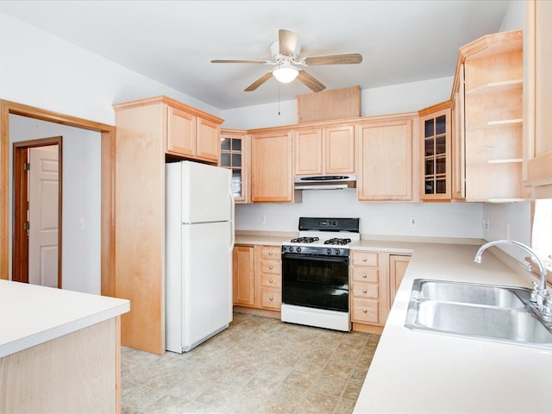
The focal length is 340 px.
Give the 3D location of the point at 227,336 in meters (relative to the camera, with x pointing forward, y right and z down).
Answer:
(3.28, -0.48, 1.27)

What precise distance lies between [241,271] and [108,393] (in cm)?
264

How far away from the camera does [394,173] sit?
3498mm

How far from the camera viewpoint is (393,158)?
350cm

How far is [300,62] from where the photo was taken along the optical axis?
262 cm

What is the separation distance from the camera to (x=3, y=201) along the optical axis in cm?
232

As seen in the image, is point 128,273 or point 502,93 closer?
point 502,93

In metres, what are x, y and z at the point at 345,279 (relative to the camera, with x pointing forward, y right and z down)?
(3.39, 0.70, 0.74)

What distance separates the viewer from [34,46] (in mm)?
2514

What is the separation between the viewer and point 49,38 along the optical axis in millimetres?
2623

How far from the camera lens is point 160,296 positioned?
2.86 metres

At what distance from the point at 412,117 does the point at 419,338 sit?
2.85 meters

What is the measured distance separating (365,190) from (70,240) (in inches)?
124

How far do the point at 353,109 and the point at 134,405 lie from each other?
340 cm

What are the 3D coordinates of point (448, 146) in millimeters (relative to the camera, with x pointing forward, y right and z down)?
(2982, 1533, -539)

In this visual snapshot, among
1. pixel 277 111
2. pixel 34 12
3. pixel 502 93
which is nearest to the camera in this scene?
pixel 502 93

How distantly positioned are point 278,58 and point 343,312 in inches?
96.3

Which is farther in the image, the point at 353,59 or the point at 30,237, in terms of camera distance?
the point at 30,237

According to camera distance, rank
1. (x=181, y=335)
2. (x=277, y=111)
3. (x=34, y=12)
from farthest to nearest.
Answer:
(x=277, y=111) → (x=181, y=335) → (x=34, y=12)

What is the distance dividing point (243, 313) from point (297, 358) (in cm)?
132

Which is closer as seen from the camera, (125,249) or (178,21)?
(178,21)

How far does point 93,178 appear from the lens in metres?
3.27

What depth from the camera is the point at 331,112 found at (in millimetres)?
3900
